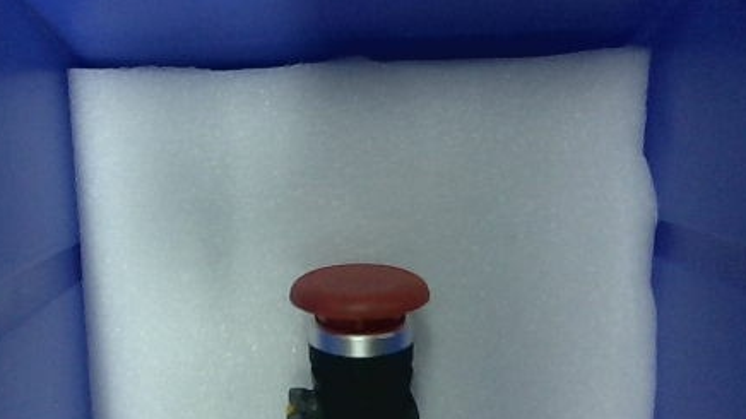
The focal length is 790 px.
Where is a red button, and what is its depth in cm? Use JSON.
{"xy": [360, 298], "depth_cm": 20.8}
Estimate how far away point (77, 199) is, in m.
0.237
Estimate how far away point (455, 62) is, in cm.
23.3
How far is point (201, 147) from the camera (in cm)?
23.6
